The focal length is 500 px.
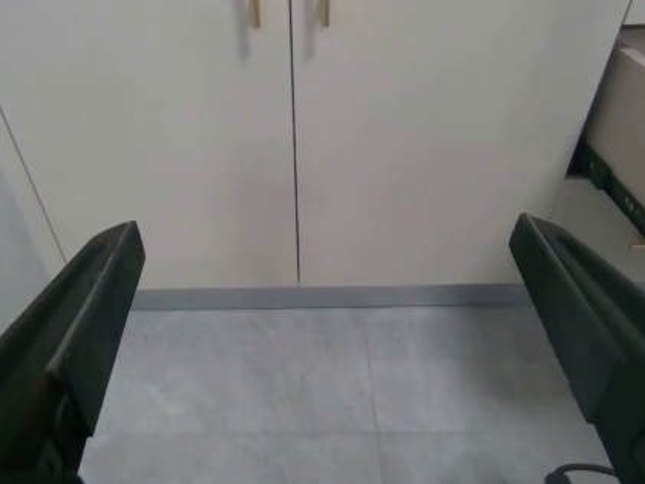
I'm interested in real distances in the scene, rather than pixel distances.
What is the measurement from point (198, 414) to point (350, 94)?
1.855ft

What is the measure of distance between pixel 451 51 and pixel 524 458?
612mm

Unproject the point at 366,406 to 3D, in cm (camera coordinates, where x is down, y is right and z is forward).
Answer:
(28.0, 7.4, 84.5)

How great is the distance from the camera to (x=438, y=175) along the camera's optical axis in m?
0.766

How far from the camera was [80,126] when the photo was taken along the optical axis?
67.3 centimetres

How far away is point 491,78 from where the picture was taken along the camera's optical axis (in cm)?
67.2

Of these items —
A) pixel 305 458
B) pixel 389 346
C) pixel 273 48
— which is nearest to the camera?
pixel 273 48

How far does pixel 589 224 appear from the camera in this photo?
847 mm

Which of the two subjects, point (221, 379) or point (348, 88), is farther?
point (221, 379)

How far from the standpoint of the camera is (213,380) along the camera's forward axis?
0.877 meters

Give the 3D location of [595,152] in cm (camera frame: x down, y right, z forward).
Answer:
(-12.5, 37.9, 72.0)

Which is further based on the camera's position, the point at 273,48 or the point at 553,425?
the point at 553,425

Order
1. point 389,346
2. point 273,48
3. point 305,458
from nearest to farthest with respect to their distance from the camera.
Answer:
point 273,48 < point 305,458 < point 389,346

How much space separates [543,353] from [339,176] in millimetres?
517

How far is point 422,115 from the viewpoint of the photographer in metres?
0.700

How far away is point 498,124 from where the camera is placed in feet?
2.347

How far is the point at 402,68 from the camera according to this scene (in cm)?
65.5

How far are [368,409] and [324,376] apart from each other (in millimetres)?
100

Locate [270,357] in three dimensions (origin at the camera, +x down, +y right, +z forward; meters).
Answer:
(0.216, -0.098, 0.919)

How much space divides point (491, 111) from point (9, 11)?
0.620 meters

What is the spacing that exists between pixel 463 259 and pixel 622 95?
0.344 metres

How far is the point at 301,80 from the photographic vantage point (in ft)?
2.155

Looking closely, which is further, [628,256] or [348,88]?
[628,256]
